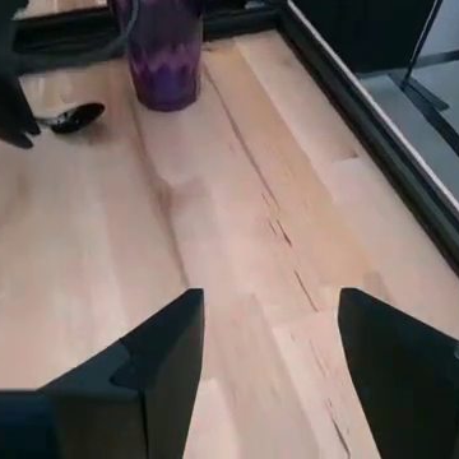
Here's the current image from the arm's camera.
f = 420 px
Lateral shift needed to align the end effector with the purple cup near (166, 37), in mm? 64 millimeters to the left
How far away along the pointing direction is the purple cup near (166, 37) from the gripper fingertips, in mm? around 271 millimeters
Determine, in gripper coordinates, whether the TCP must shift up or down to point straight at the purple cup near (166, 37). up
